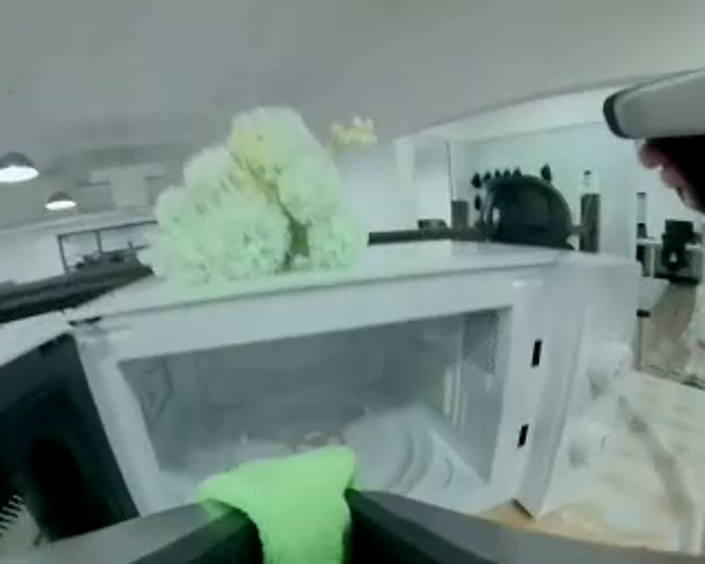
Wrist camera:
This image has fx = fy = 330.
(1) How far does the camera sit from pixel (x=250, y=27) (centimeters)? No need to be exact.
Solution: 305 centimeters
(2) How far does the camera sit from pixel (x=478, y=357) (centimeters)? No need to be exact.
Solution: 30 centimeters
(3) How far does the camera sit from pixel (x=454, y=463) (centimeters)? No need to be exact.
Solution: 33 centimeters
